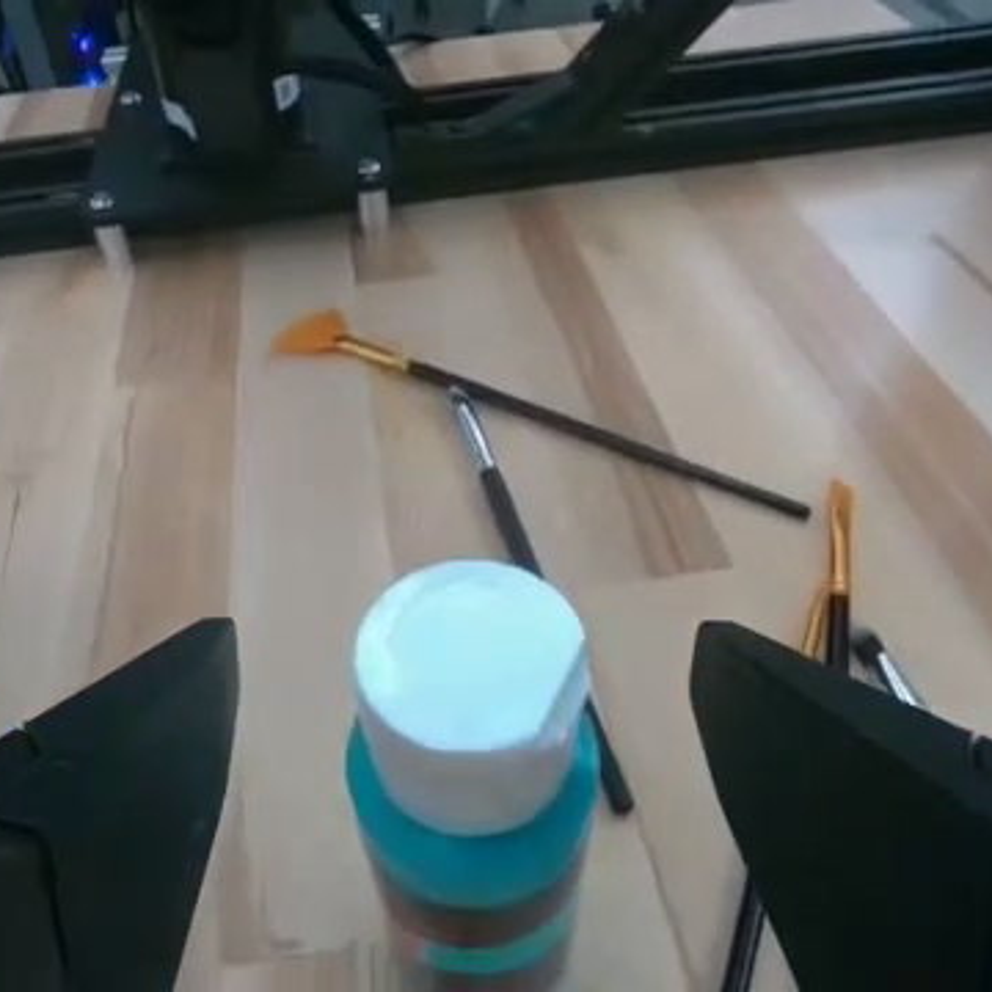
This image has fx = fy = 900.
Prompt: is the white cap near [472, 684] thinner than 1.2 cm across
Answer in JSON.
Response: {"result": false}

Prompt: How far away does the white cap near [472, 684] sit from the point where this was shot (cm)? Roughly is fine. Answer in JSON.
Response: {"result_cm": 10}

